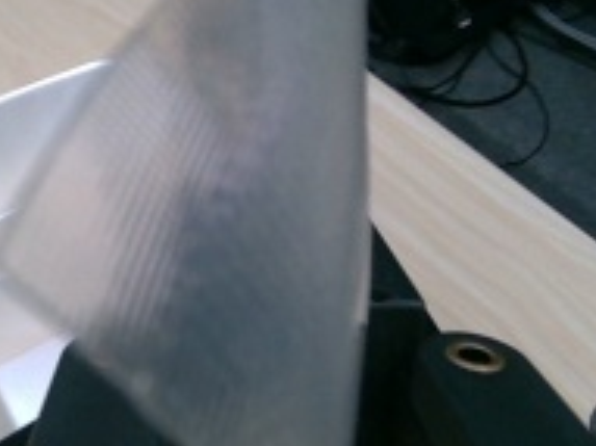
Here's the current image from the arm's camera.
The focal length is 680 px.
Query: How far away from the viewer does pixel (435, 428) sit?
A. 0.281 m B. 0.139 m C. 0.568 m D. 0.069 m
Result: D
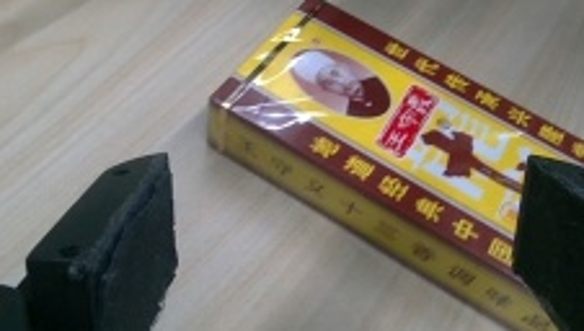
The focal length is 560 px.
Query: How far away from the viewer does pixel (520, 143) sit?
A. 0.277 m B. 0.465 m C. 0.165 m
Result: C
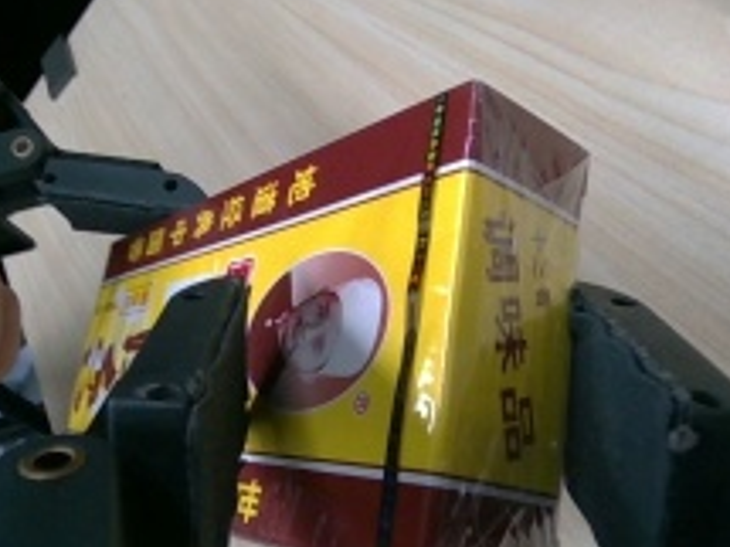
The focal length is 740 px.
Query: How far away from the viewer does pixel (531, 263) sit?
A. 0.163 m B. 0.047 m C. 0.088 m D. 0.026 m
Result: C
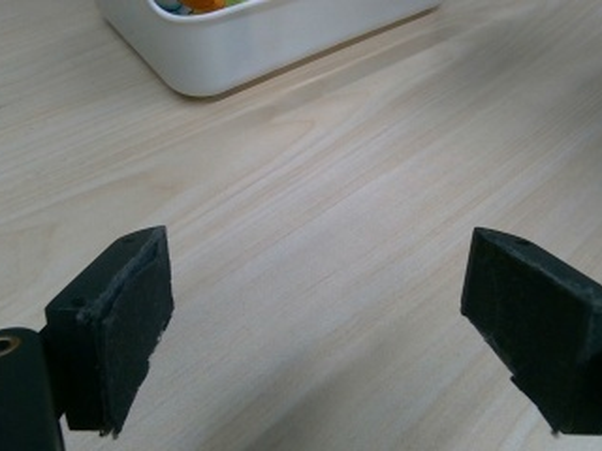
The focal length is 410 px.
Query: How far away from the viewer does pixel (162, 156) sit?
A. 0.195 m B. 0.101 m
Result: A
